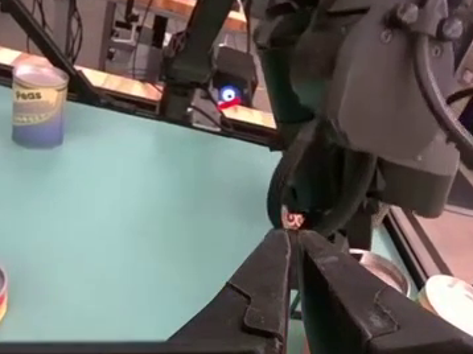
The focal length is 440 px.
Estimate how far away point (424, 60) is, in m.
0.197
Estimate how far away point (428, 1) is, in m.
0.192
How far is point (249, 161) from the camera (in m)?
0.753
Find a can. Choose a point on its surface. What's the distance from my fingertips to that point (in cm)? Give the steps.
Where the fingertips would meet: pixel (305, 257), depth ≈ 10.9 cm
Can: pixel (40, 79), depth ≈ 56.9 cm
Forward = object depth − fingertip depth = 56.9 − 10.9 = 46.0 cm
Right of the fingertips ≈ -30.3 cm
Down from the fingertips ≈ -15.4 cm
Distance = √(forward² + right² + down²) = √(46.0² + (-30.3)² + (-15.4)²) = 57.2 cm
